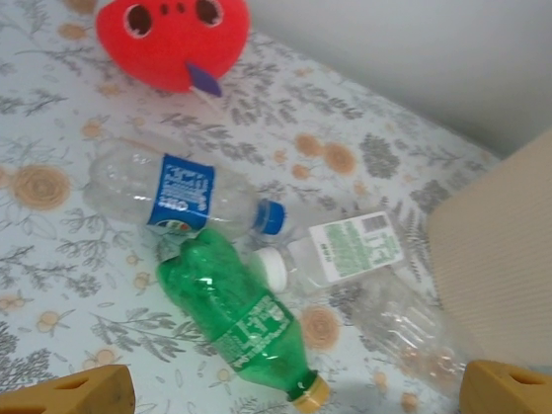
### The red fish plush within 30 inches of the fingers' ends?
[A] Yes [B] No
[A]

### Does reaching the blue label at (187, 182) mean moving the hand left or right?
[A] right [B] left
[B]

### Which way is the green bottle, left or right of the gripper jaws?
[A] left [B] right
[A]

